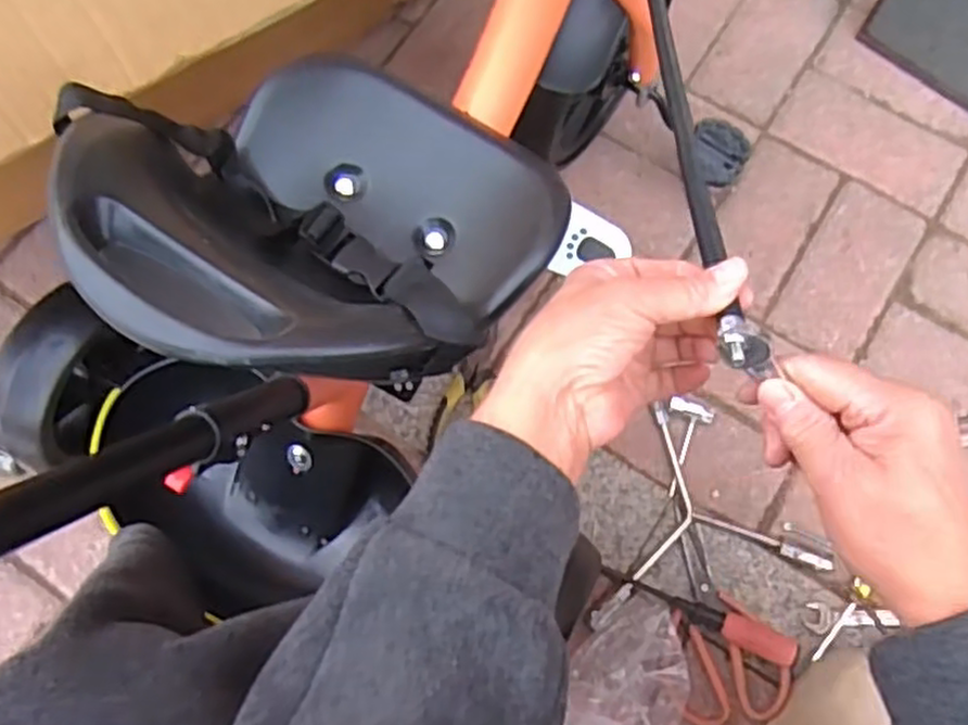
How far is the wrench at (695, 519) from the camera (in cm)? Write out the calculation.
Edge pixels: (590, 626), (833, 562)
Physical size parallel to the image plane ~ 23.4 cm
Size in pixels = sqrt((833 - 590)**2 + (626 - 562)**2) = 251 px
Focal length ~ 790 px
Distance = focal length * physical size / size in pixels = 790 * 23.4 / 251 = 73.6 cm
